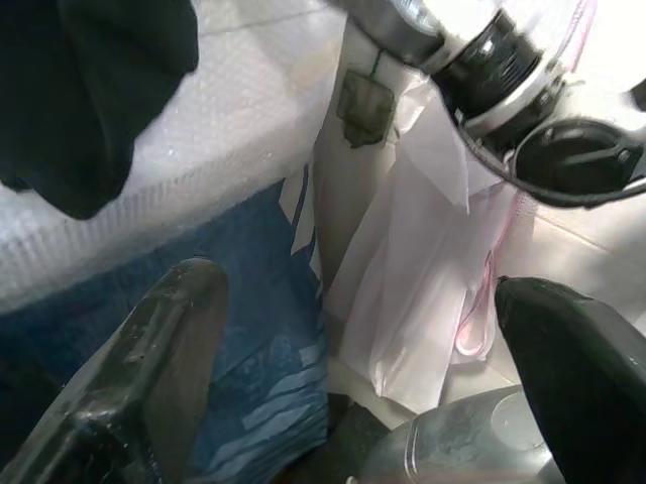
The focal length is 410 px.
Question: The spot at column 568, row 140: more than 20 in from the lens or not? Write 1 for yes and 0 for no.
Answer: 0

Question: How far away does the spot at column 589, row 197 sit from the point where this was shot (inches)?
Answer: 9.0

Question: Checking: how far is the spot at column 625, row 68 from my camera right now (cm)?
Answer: 36.4

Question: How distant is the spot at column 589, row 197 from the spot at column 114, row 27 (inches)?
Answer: 10.4

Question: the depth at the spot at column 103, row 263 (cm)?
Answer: 31.4

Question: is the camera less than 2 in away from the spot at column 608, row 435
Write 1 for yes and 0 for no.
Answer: 0

